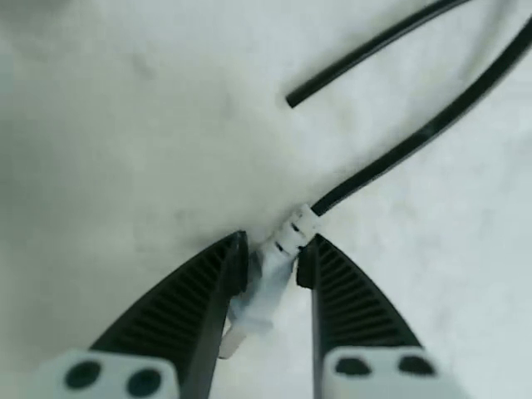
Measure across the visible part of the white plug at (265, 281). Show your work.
Real size ≈ 1.4 cm
Endpoints: (248, 274), (284, 290)
Apparent size = sqrt((284 - 248)^2 + (290 - 274)^2) = 39 px
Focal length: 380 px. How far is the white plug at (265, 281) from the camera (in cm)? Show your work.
Distance = focal length * real size / apparent size = 380 * 1.4 / 39 = 13.6 cm
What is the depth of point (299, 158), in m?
0.127
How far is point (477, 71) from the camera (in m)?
0.115
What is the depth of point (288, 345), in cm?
16.1
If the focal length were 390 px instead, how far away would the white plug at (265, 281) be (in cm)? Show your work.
Distance = focal length * real size / apparent size = 390 * 1.4 / 39 = 14.0 cm
